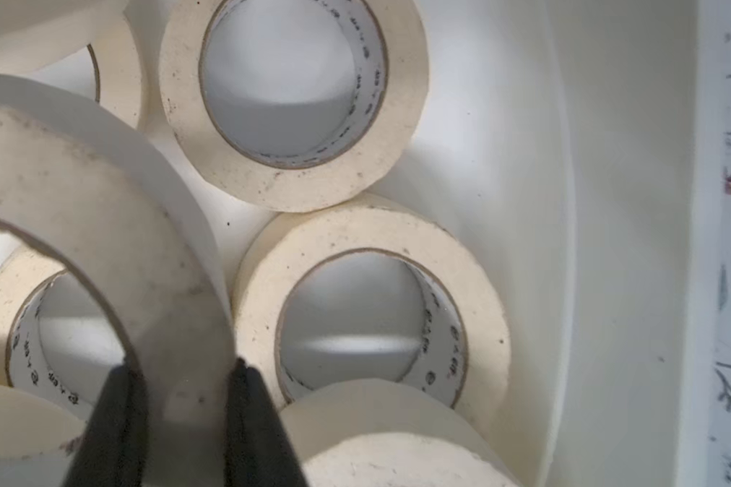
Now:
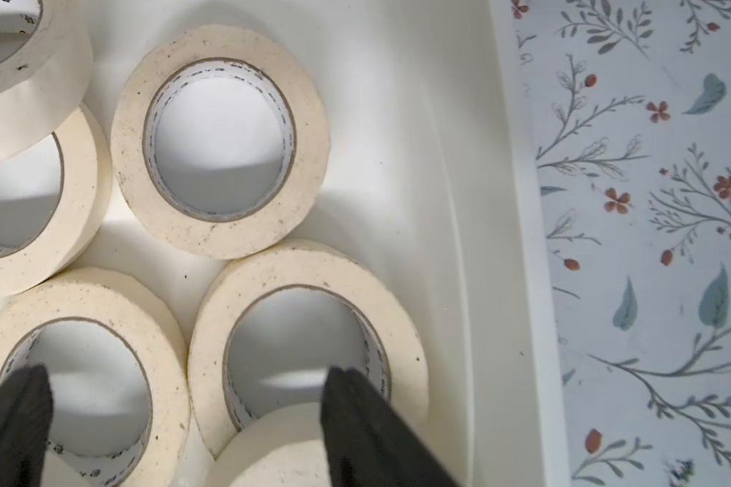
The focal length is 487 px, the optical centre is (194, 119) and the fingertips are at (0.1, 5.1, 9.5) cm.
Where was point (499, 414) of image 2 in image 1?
[608, 415]
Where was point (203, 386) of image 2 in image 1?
[252, 352]
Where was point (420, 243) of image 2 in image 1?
[506, 210]
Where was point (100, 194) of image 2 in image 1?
[142, 123]
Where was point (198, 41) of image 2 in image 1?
out of view
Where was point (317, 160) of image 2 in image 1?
[410, 105]
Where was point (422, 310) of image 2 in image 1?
[504, 286]
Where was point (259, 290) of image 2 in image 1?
[326, 250]
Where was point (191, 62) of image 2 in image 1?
out of view
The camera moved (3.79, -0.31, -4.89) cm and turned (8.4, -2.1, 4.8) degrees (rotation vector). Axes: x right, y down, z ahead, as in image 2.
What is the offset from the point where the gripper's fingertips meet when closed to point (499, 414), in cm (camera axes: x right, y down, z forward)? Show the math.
Match in image 1: (608, 415)
Lens distortion: small
With the camera's turn undone = (608, 415) rotated by (-8.4, 2.1, -4.8) degrees = (717, 493)
Shift in x = 717 − 499 = 218 px
Pixels from centre = 717 − 194 = 523 px
Depth = (focal length × move right − pixels from centre × move ahead) ÷ shift = (487 × 3.79 − 523 × (-4.89)) ÷ 218 = (1845.73 − (-2557.47)) ÷ 218 = 4403.2 ÷ 218 = 20.2 cm
Right of the camera ≈ 12.7 cm
Down from the camera ≈ 11.5 cm
Offset = (right, down, depth) − fingertips = (12.7, 11.5, 20.2) − (0.1, 5.1, 9.5) = (12.6, 6.4, 10.7) cm
If I closed now, would that point be between the fingertips? no
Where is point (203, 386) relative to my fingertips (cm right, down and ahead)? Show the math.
Match in image 1: (252, 352)
Lens distortion: small
With the camera's turn undone = (252, 352) rotated by (-8.4, 2.1, -4.8) degrees = (300, 442)
Shift in x = 300 − 203 = 97 px
Pixels from centre = 300 − 194 = 106 px
Depth = (focal length × move right − pixels from centre × move ahead) ÷ shift = (487 × 3.79 − 106 × (-4.89)) ÷ 97 = (1845.73 − (-518.34)) ÷ 97 = 2364.07 ÷ 97 = 24.4 cm
Right of the camera ≈ 0.5 cm
Down from the camera ≈ 12.5 cm
Offset = (right, down, depth) − fingertips = (0.5, 12.5, 24.4) − (0.1, 5.1, 9.5) = (0.4, 7.4, 14.9) cm
If I closed now, would that point be between the fingertips? no
